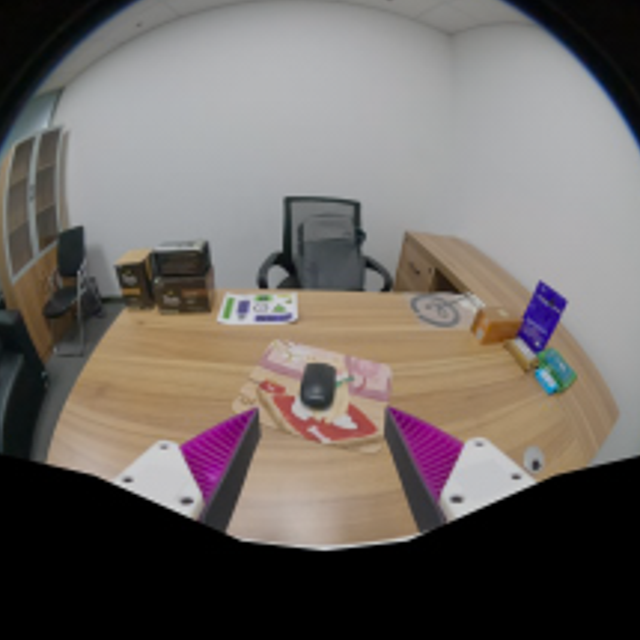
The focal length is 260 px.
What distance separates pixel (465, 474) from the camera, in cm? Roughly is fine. ~7 cm.
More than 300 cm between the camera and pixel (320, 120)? No.
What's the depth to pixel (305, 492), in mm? ~303 mm.
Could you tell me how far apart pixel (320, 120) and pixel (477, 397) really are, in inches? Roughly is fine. ~66 in.
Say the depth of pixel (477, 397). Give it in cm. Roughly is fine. ~46 cm.
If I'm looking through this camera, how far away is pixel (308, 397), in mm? ~415 mm.
